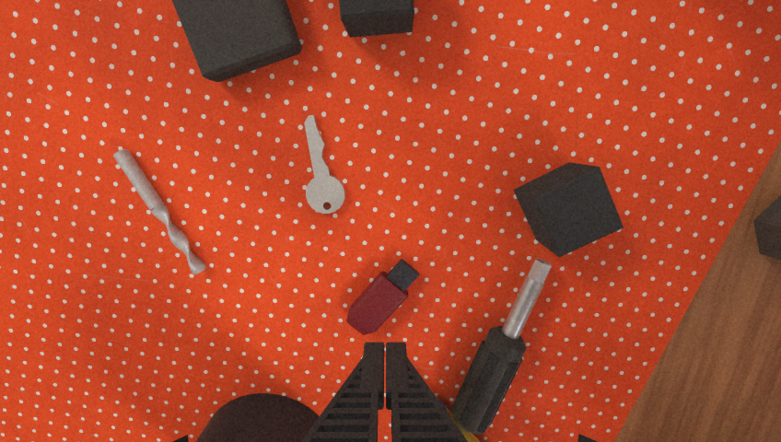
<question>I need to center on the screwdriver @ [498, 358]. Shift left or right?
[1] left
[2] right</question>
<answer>[2] right</answer>
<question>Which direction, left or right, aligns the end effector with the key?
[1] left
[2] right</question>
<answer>[1] left</answer>
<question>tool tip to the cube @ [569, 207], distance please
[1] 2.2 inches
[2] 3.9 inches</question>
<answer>[2] 3.9 inches</answer>
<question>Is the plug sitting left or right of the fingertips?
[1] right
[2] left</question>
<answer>[2] left</answer>
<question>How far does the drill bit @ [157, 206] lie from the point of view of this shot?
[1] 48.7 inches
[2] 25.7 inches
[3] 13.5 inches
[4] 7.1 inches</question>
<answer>[4] 7.1 inches</answer>
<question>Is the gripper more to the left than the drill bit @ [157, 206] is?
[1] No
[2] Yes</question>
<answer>[1] No</answer>
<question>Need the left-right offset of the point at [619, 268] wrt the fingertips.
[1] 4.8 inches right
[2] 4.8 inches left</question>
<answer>[1] 4.8 inches right</answer>
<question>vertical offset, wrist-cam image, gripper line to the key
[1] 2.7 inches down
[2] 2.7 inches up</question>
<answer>[2] 2.7 inches up</answer>
